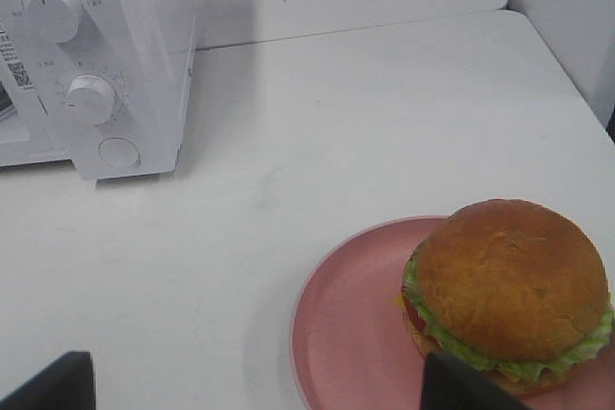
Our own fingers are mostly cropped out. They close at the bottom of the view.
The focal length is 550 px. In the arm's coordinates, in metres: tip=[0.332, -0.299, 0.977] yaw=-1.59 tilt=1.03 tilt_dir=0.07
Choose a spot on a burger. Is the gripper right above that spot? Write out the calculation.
Burger: at (509, 291)
Going straight down, the gripper lands: below the picture
Gap right in the picture ≈ 0.118 m
Gap up in the picture ≈ 0.115 m
Picture right, in the arm's axes = (cos(yaw), sin(yaw)) = (cos(-1.59), sin(-1.59)) = (-0.019, -1.000)
Picture up, in the arm's axes = (-sin(yaw), cos(yaw)) = (1.000, -0.019)
Move = gap right · picture right + gap up · picture up = 0.118 · (-0.019, -1.000) + 0.115 · (1.000, -0.019) = (0.113, -0.120) m
New position = tip + move = (0.332, -0.299) + (0.113, -0.120) = (0.445, -0.419) m
Distance to move = √(0.113² + (-0.120)²) = 0.165 m
Lined up (within 0.02 m)? 0.165 ≥ 0.02, so no
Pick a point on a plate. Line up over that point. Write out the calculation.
Plate: at (348, 368)
Going straight down, the gripper lands: below the picture
Gap right in the picture ≈ 0.033 m
Gap up in the picture ≈ 0.118 m
Picture right, in the arm's axes = (cos(yaw), sin(yaw)) = (cos(-1.59), sin(-1.59)) = (-0.019, -1.000)
Picture up, in the arm's axes = (-sin(yaw), cos(yaw)) = (1.000, -0.019)
Move = gap right · picture right + gap up · picture up = 0.033 · (-0.019, -1.000) + 0.118 · (1.000, -0.019) = (0.117, -0.035) m
New position = tip + move = (0.332, -0.299) + (0.117, -0.035) = (0.449, -0.334) m
Distance to move = √(0.117² + (-0.035)²) = 0.122 m
Lined up before the move (within 0.02 m)? 0.122 ≥ 0.02, so no
